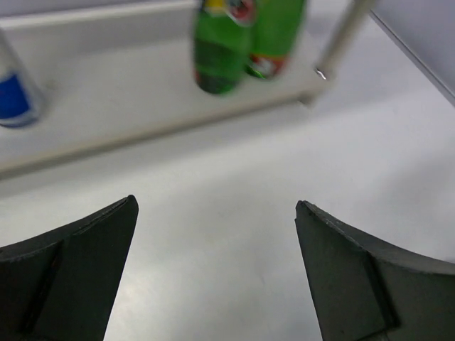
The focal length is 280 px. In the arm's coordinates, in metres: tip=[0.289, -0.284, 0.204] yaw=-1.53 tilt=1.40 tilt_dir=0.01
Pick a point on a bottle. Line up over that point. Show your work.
Bottle: pixel (225, 21)
Where the gripper would land: (193, 270)
Gap right in the image ≈ 0.006 m
Gap up in the image ≈ 0.194 m
Image right, in the arm's axes = (cos(yaw), sin(yaw)) = (cos(-1.53), sin(-1.53)) = (0.041, -0.999)
Image up, in the arm's axes = (-sin(yaw), cos(yaw)) = (0.999, 0.041)
Move = gap right * image right + gap up * image up = 0.006 * (0.041, -0.999) + 0.194 * (0.999, 0.041) = (0.194, 0.002) m
Target = tip + move = (0.289, -0.284) + (0.194, 0.002) = (0.483, -0.282) m
Length of the move = sqrt(0.194^2 + 0.002^2) = 0.194 m
Lined up to begin with (within 0.02 m)? 0.194 >= 0.02, so no
